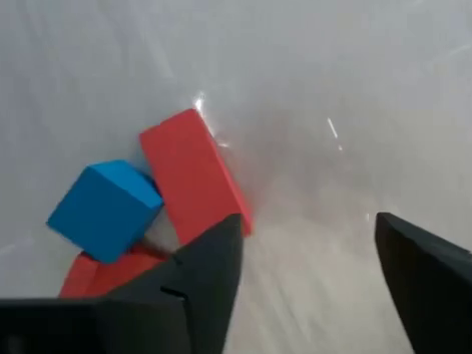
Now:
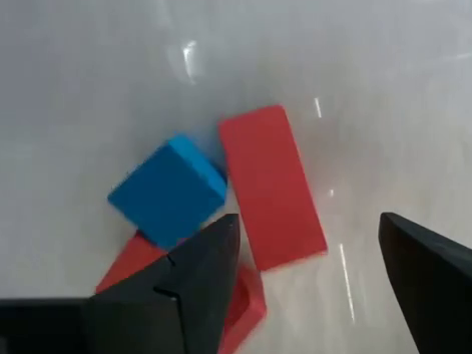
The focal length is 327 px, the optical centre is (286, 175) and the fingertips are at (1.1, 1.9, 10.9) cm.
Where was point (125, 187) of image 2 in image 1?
[61, 211]
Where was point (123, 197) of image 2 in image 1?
[60, 219]
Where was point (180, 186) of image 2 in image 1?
[109, 202]
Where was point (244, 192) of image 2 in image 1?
[170, 194]
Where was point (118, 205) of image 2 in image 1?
[56, 227]
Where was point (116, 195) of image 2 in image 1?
[53, 218]
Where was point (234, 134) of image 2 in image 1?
[154, 143]
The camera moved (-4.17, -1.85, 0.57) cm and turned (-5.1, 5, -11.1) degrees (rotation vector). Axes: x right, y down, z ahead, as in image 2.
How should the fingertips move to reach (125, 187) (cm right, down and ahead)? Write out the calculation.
Same point in image 1: (61, 211)
Lens distortion: small
Without the rotation = (61, 211) rotated by (5.1, -5, 11.1) degrees = (16, 134)
Disparity in x = 16 - 125 = -109 px
Pixels from centre = 16 - 286 = -270 px
Depth = (focal length * move right - pixels from centre * move ahead) / disparity = (327 * (-4.17) - (-270) * 0.57) / (-109) = (-1363.59 - (-153.9)) / (-109) = -1209.69 / (-109) = 11.1 cm
Right of the camera = (x - centre x) * depth / focal length = (125 - 286) * 11.1 / 327 = -5.5 cm
Down from the camera = (y - centre y) * depth / focal length = (187 - 175) * 11.1 / 327 = 0.4 cm
From the fingertips = (right, down, depth) - fingertips = (-5.5, 0.4, 11.1) - (1.1, 1.9, 10.9) = (-6.6, -1.5, 0.2) cm
Would closing now pinch that exact spot? no
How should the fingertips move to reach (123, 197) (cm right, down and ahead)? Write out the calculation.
Same point in image 1: (60, 219)
Lens distortion: small
Without the rotation = (60, 219) rotated by (5.1, -5, 11.1) degrees = (14, 142)
Disparity in x = 14 - 123 = -109 px
Pixels from centre = 14 - 286 = -272 px
Depth = (focal length * move right - pixels from centre * move ahead) / disparity = (327 * (-4.17) - (-272) * 0.57) / (-109) = (-1363.59 - (-155.04)) / (-109) = -1208.55 / (-109) = 11.1 cm
Right of the camera = (x - centre x) * depth / focal length = (123 - 286) * 11.1 / 327 = -5.5 cm
Down from the camera = (y - centre y) * depth / focal length = (197 - 175) * 11.1 / 327 = 0.7 cm
From the fingertips = (right, down, depth) - fingertips = (-5.5, 0.7, 11.1) - (1.1, 1.9, 10.9) = (-6.6, -1.2, 0.2) cm
Would closing now pinch that exact spot? no
